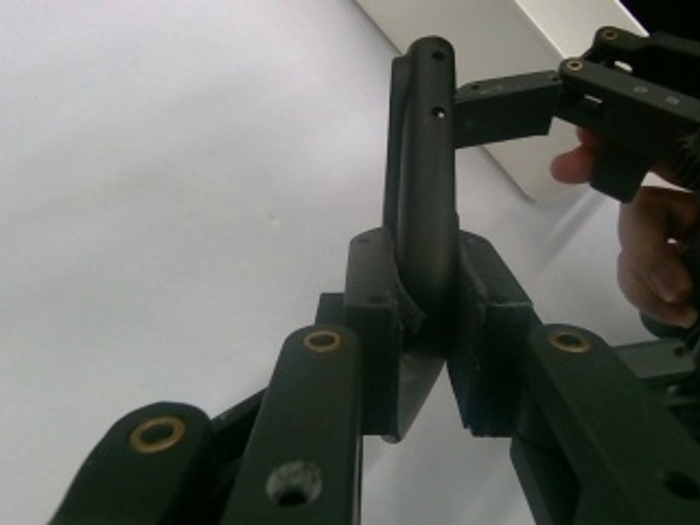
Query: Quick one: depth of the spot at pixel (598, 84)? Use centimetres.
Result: 16.0 centimetres, roughly.
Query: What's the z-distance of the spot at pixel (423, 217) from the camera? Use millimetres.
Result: I'd estimate 93 millimetres.
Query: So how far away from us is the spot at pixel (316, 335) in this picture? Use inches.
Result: Around 3.0 inches.
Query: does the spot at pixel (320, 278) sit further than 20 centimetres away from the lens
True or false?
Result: True
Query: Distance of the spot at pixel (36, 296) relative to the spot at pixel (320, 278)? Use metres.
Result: roughly 0.135 metres
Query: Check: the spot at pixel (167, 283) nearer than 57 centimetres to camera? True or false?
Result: True
